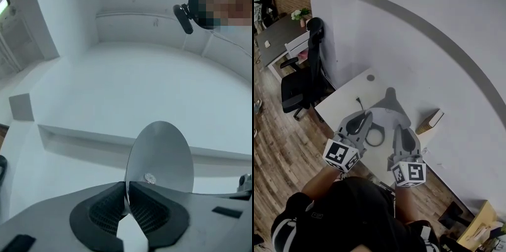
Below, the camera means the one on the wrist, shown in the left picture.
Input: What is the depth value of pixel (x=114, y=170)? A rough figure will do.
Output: 543 mm
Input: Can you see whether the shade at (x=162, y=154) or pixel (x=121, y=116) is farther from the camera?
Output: Pixel (x=121, y=116)
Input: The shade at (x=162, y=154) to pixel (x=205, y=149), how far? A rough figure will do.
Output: 505 mm
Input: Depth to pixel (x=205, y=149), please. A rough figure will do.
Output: 447 mm
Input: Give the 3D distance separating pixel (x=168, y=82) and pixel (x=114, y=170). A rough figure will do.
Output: 776 mm
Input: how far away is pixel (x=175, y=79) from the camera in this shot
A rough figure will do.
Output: 733 mm
